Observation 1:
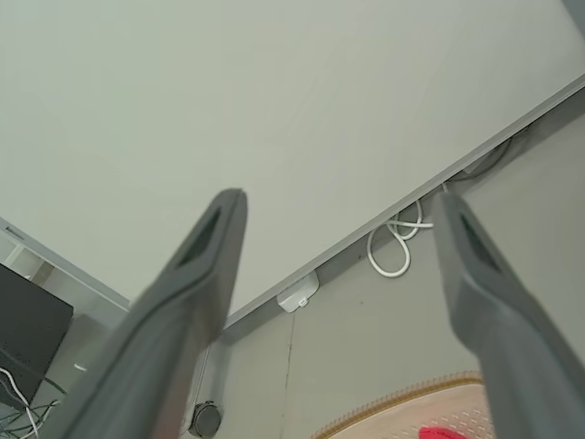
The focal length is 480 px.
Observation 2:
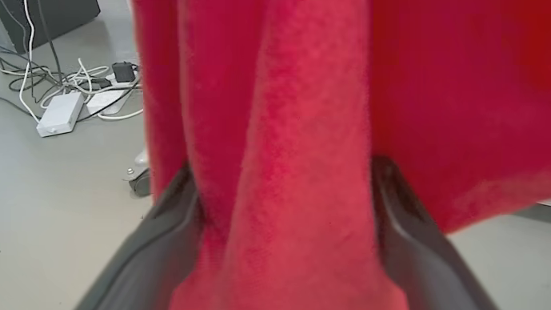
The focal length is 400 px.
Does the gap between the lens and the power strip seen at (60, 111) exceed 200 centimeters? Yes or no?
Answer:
no
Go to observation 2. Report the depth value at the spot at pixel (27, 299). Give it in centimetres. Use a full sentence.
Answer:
Relative to the camera, the spot at pixel (27, 299) sits at a depth of 72 centimeters.
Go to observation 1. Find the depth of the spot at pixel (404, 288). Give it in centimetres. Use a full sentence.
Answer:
The camera depth at the spot at pixel (404, 288) is 82 centimeters.
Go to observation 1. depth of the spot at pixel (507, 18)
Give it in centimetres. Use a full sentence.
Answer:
The depth of the spot at pixel (507, 18) is 64 centimeters.
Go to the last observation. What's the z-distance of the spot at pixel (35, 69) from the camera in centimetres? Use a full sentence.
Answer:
The spot at pixel (35, 69) appears at a camera distance of 154 centimeters.
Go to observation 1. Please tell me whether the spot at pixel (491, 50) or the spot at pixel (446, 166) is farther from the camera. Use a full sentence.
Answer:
Comparing the spot at pixel (491, 50) with the spot at pixel (446, 166), the object at greater depth is the spot at pixel (446, 166).
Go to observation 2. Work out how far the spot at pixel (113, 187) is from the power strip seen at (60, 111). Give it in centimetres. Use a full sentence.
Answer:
The segment joining the spot at pixel (113, 187) and the power strip seen at (60, 111) has a length of 43 centimeters.
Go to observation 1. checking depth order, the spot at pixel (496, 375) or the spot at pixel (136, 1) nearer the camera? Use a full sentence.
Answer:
Comparing the spot at pixel (496, 375) with the spot at pixel (136, 1), the nearer to the camera is the spot at pixel (496, 375).
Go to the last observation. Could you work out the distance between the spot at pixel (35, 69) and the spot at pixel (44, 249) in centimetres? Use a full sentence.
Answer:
The real-world distance between the spot at pixel (35, 69) and the spot at pixel (44, 249) is approximately 101 centimeters.
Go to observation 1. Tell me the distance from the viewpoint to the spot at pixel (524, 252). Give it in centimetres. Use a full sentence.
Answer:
The camera depth at the spot at pixel (524, 252) is 67 centimeters.
